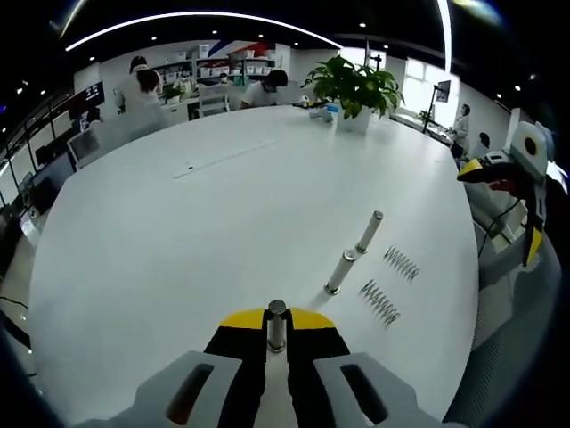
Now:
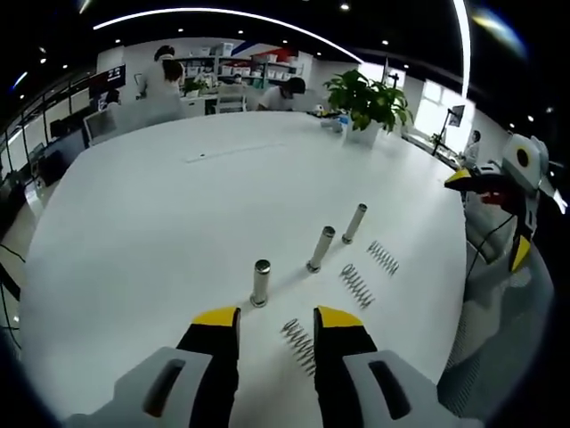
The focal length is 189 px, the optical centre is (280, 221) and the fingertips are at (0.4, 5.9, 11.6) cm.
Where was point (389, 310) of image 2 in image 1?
[411, 320]
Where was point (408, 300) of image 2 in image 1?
[429, 304]
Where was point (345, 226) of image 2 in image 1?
[356, 232]
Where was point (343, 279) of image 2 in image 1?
[364, 295]
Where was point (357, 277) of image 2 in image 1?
[379, 292]
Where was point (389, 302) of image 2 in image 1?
[411, 311]
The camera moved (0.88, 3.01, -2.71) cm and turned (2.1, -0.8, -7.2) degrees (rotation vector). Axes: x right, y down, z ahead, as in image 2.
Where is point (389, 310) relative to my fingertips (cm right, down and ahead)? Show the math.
Same point in image 1: (411, 320)
Lens distortion: too large to triangulate
Depth by eye: about 16.9 cm
Right of the camera: about 12.3 cm
Down from the camera: about 10.0 cm
From the fingertips = (right, down, depth) - fingertips = (12.3, 10.0, 16.9) - (0.4, 5.9, 11.6) = (11.9, 4.1, 5.3) cm
Is that point where the fingertips would close? no
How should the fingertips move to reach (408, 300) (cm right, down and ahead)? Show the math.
Same point in image 1: (429, 304)
Lens distortion: too large to triangulate
Depth by eye: about 18.0 cm
Right of the camera: about 15.9 cm
Down from the camera: about 9.7 cm
From the fingertips = (right, down, depth) - fingertips = (15.9, 9.7, 18.0) - (0.4, 5.9, 11.6) = (15.5, 3.8, 6.4) cm
Is that point where the fingertips would close? no
